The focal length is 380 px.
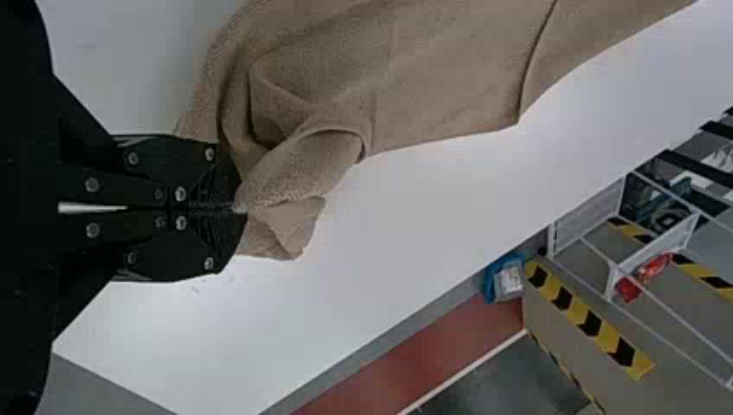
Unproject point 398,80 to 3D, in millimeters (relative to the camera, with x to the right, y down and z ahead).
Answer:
(25, -121, 361)

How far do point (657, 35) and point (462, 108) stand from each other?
0.319 m

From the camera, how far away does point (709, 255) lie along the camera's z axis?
6.822 ft

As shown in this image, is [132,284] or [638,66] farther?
[638,66]

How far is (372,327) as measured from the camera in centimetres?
56.8

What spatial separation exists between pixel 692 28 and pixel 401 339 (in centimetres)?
198.4

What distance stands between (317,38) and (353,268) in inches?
11.02

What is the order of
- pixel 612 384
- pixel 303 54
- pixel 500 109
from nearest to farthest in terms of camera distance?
1. pixel 303 54
2. pixel 500 109
3. pixel 612 384

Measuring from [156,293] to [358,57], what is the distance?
0.304 m

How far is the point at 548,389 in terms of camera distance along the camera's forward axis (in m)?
4.081

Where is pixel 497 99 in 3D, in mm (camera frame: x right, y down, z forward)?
(143, -122, 428)

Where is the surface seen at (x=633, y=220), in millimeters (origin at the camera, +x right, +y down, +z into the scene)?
(1669, 93, 2376)

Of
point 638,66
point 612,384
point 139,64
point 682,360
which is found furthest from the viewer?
point 612,384

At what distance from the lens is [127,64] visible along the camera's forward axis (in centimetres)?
26.8

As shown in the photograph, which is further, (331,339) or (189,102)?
(331,339)

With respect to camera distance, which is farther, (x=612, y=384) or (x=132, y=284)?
(x=612, y=384)

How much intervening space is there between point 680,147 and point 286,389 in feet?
9.538

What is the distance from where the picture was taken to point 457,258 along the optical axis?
0.568 m

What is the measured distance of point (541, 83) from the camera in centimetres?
43.8

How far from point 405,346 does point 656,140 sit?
1.894 metres

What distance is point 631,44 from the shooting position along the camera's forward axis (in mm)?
485

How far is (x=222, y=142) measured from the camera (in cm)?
32.5

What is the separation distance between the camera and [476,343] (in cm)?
266.6
